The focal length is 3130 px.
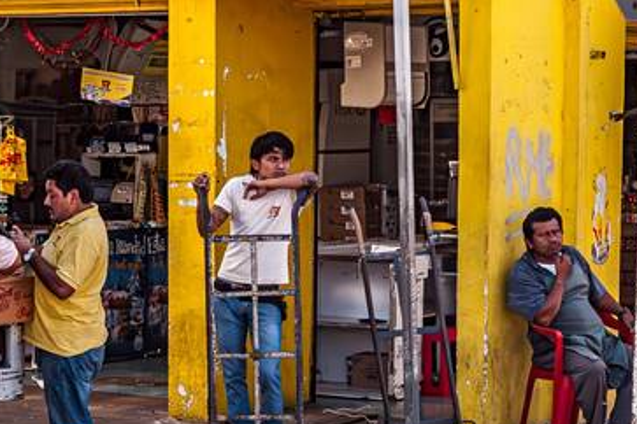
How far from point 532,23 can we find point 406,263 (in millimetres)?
3749

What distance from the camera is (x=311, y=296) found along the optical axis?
66.4ft

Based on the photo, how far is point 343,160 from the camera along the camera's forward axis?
20.8 metres

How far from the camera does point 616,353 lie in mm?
17289

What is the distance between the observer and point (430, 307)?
19597 millimetres

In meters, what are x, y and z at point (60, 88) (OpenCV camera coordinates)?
(-1.90, -0.91, 22.98)

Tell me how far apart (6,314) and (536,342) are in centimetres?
449

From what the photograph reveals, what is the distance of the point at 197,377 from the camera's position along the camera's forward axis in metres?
19.0

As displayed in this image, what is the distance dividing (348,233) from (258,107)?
132 centimetres

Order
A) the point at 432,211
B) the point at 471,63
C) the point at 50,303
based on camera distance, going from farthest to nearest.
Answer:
the point at 432,211, the point at 471,63, the point at 50,303

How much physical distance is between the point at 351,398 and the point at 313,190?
467 centimetres

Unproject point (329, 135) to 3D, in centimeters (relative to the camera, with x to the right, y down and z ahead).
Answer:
(7, -50, 2065)

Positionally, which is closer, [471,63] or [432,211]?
[471,63]

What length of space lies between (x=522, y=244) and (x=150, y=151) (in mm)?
5661

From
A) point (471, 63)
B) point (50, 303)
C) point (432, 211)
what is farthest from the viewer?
point (432, 211)

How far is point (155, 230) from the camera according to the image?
2329cm

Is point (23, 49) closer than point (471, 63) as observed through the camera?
No

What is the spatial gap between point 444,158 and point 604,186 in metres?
2.21

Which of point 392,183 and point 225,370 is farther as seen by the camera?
point 392,183

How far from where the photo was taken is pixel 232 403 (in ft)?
52.2

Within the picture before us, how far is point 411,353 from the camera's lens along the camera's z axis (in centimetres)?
1461

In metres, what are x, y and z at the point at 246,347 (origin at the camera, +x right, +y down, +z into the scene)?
(-0.39, 0.73, 16.84)

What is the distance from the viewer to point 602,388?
55.0 ft
